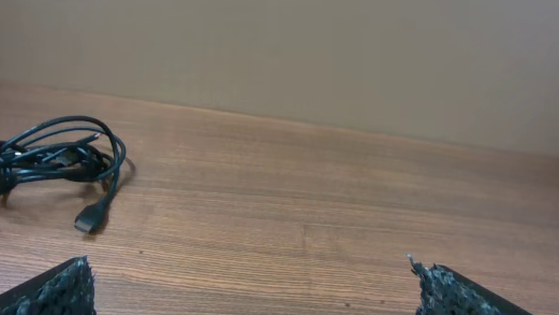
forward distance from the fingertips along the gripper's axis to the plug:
20 centimetres
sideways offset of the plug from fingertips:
left by 16 centimetres
